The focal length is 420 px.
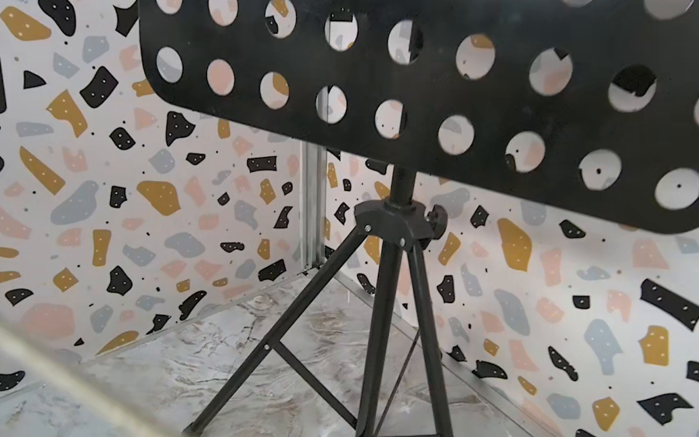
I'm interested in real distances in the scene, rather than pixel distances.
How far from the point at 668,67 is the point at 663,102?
0.016 meters

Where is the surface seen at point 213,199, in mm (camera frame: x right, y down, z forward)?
(-203, -24, 646)

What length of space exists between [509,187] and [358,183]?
417 millimetres

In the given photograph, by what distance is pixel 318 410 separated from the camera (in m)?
0.485

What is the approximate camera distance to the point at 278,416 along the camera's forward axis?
18.65 inches

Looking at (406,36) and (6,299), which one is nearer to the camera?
(406,36)

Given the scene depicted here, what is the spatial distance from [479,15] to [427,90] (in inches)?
1.83

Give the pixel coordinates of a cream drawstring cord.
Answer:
(94, 395)

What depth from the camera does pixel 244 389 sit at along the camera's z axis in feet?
1.665

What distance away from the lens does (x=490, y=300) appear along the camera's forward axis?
52.7cm

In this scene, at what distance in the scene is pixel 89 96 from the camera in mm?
511

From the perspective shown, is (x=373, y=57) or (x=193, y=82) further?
(x=193, y=82)

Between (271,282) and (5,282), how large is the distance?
14.80 inches

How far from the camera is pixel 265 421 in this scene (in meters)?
0.469

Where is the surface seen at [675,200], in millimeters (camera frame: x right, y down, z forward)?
(187, -9, 237)

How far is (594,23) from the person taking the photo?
0.747ft

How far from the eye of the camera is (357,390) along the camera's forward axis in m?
0.513
